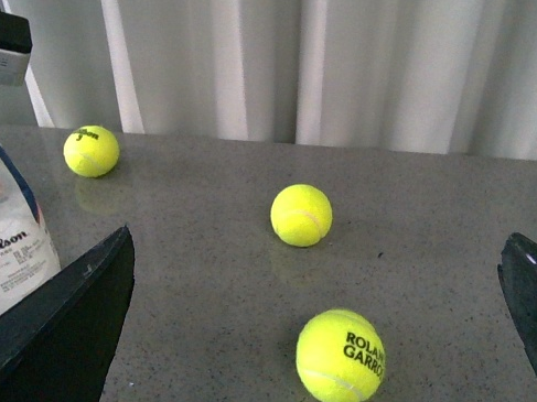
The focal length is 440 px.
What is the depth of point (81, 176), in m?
0.61
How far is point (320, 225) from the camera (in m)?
0.47
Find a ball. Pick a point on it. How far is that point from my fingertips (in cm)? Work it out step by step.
Where the fingertips would meet: at (308, 242), depth ≈ 10.0 cm
Ball: at (341, 358), depth ≈ 31.3 cm
Ahead = object depth − fingertip depth = 31.3 − 10.0 = 21.3 cm
Right of the fingertips ≈ 4.0 cm
Down from the fingertips ≈ 13.1 cm
Total distance = √(ahead² + right² + down²) = √(21.3² + 4.0² + 13.1²) = 25.3 cm
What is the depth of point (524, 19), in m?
0.60
